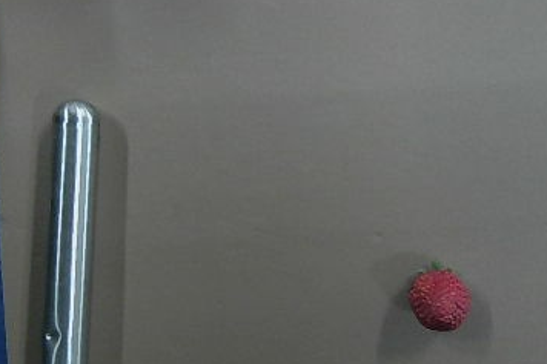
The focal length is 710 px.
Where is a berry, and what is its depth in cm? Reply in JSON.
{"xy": [440, 300], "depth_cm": 35.3}
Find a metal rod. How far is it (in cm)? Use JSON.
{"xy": [76, 120], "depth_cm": 35.9}
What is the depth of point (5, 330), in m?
0.378
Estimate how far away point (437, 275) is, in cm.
36.5
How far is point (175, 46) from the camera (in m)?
0.377
